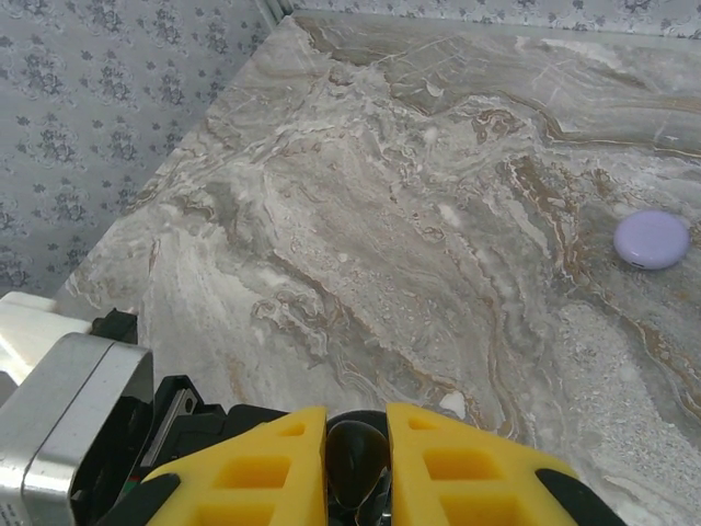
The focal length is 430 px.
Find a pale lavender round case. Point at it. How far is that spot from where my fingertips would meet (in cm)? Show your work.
Where the fingertips would meet: at (356, 425), depth ~ 9.3 cm
Pale lavender round case: at (651, 238), depth ~ 32.9 cm
Forward = object depth - fingertip depth = 32.9 - 9.3 = 23.6 cm
Right of the fingertips ~ 23.1 cm
Down from the fingertips ~ -5.5 cm
Total distance = sqrt(forward**2 + right**2 + down**2) = sqrt(23.6**2 + 23.1**2 + (-5.5)**2) = 33.5 cm
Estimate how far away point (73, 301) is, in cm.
55.5
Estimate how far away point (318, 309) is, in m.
0.423
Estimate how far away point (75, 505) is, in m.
0.099
